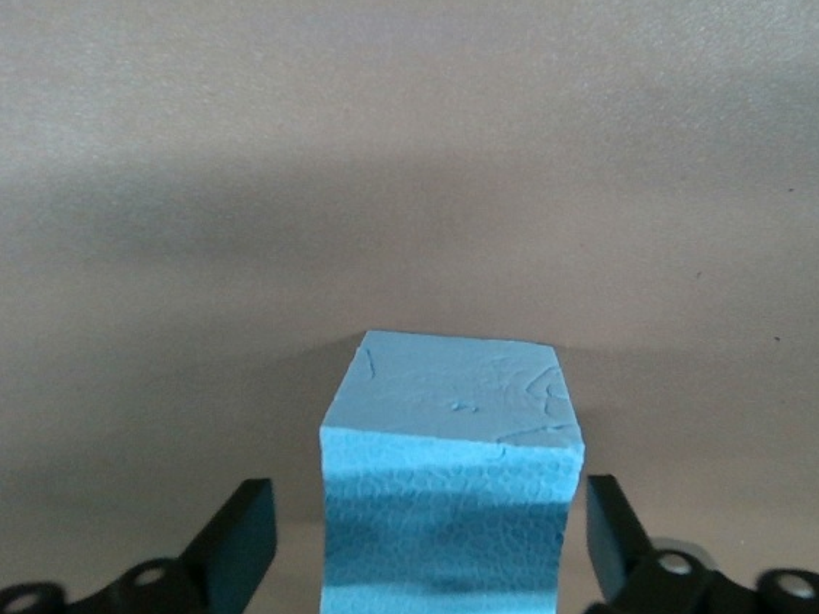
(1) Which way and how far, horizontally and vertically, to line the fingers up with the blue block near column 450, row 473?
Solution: 0.3 inches to the right; 0.8 inches up.
